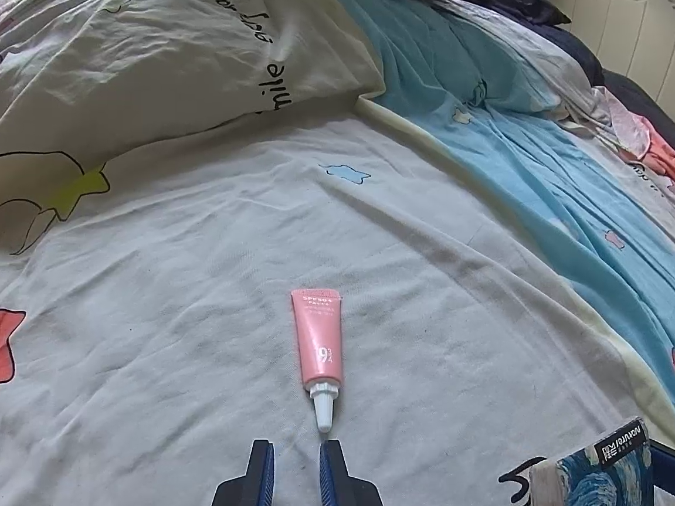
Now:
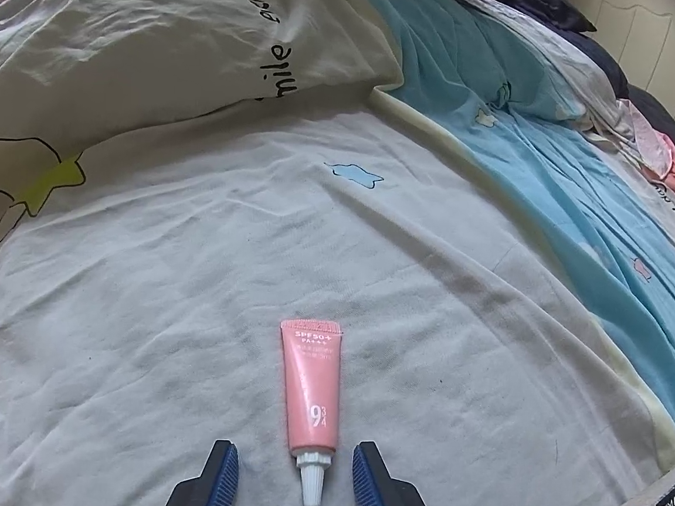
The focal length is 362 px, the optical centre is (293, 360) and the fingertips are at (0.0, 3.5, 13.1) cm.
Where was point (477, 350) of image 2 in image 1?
[455, 307]
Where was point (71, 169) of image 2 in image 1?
[96, 179]
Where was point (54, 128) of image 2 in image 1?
[77, 143]
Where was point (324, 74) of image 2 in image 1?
[315, 88]
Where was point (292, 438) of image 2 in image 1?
[305, 375]
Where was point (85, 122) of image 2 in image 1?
[105, 138]
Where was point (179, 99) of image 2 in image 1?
[188, 116]
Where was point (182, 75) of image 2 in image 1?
[191, 94]
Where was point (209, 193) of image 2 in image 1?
[222, 194]
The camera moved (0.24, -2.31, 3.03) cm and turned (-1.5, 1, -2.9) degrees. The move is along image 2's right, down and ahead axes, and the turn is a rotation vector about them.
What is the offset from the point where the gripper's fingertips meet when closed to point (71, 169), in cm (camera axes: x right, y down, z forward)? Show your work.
In image 1: (96, 179)
Lens distortion: too large to triangulate
Depth: about 19.0 cm
Right of the camera: about -15.4 cm
Down from the camera: about -13.2 cm
From the fingertips = (right, down, depth) - fingertips = (-15.4, -13.2, 19.0) - (0.0, 3.5, 13.1) = (-15.4, -16.7, 5.9) cm
Between the fingers? no
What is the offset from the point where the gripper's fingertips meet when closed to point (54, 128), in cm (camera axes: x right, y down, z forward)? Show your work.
In image 1: (77, 143)
Lens distortion: too large to triangulate
Depth: about 17.0 cm
Right of the camera: about -16.6 cm
Down from the camera: about -16.1 cm
From the fingertips = (right, down, depth) - fingertips = (-16.6, -16.1, 17.0) - (0.0, 3.5, 13.1) = (-16.6, -19.6, 3.9) cm
Between the fingers? no
